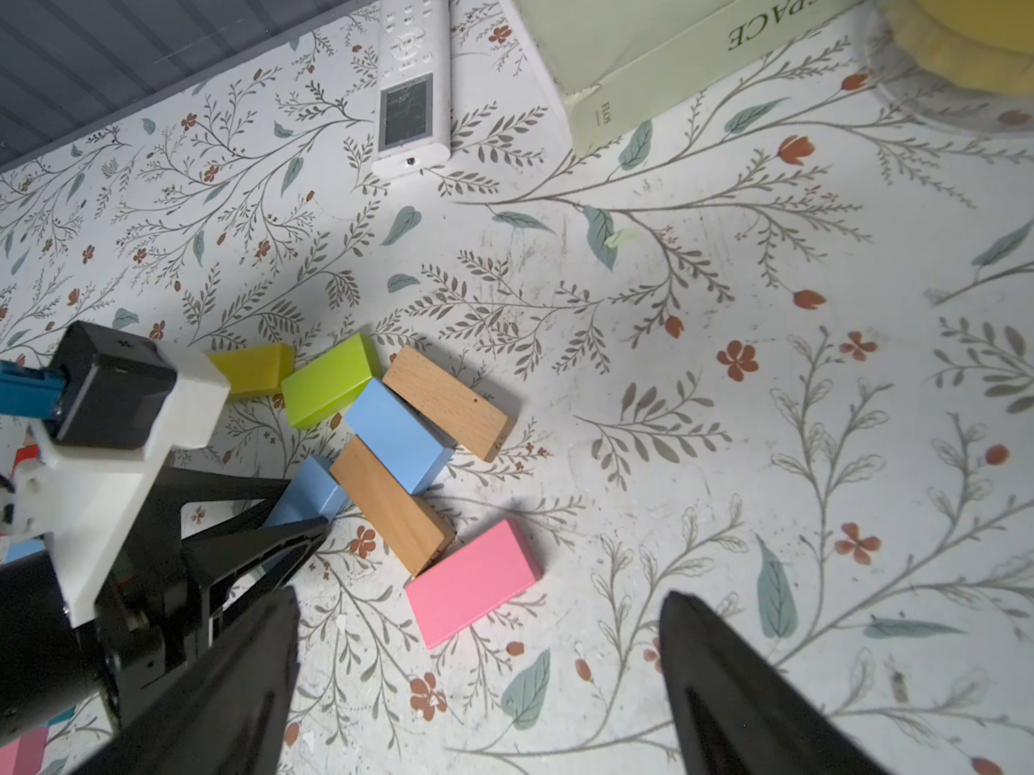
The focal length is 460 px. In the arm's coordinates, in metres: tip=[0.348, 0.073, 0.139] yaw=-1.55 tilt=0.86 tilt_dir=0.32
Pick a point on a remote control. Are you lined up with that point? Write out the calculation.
Remote control: at (413, 72)
Going straight down, the gripper lands at: (580, 574)
Error right in the image ≈ -0.090 m
Error up in the image ≈ 0.292 m
Image right, in the arm's axes = (cos(yaw), sin(yaw)) = (cos(-1.55), sin(-1.55)) = (0.021, -1.000)
Image up, in the arm's axes = (-sin(yaw), cos(yaw)) = (1.000, 0.021)
Move = error right × image right + error up × image up = -0.090 × (0.021, -1.000) + 0.292 × (1.000, 0.021) = (0.290, 0.096) m
Goal = tip + move = (0.348, 0.073) + (0.290, 0.096) = (0.638, 0.169) m
Length of the move = √(0.290² + 0.096²) = 0.305 m
Lined up (within 0.02 m)? 0.305 ≥ 0.02, so no
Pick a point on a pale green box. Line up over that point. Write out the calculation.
Pale green box: at (648, 15)
Going straight down, the gripper lands at: (580, 574)
Error right in the image ≈ 0.058 m
Error up in the image ≈ 0.247 m
Image right, in the arm's axes = (cos(yaw), sin(yaw)) = (cos(-1.55), sin(-1.55)) = (0.021, -1.000)
Image up, in the arm's axes = (-sin(yaw), cos(yaw)) = (1.000, 0.021)
Move = error right × image right + error up × image up = 0.058 × (0.021, -1.000) + 0.247 × (1.000, 0.021) = (0.248, -0.053) m
Goal = tip + move = (0.348, 0.073) + (0.248, -0.053) = (0.596, 0.020) m
Length of the move = √(0.248² + (-0.053)²) = 0.254 m
Lined up before moving (within 0.02 m)? 0.254 ≥ 0.02, so no
